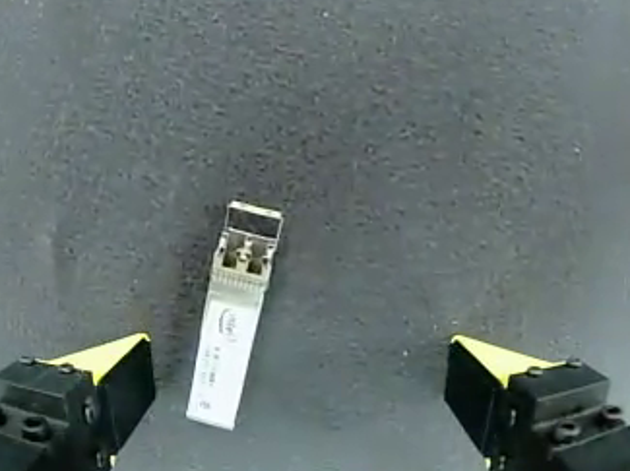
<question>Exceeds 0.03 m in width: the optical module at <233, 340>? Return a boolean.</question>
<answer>false</answer>
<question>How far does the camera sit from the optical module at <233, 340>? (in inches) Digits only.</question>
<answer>4</answer>
